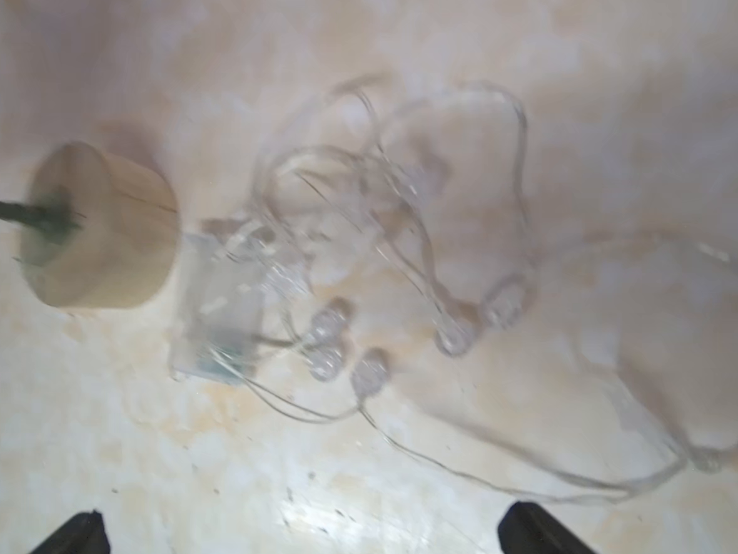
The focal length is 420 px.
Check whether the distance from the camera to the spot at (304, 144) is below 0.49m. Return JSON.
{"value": true}
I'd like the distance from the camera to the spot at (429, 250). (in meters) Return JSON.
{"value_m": 0.21}
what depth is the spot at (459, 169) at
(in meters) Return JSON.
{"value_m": 0.21}
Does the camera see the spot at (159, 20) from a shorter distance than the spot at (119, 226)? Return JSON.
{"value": false}
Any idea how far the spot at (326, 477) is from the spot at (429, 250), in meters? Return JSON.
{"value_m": 0.12}
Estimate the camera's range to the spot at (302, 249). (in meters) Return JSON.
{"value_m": 0.24}
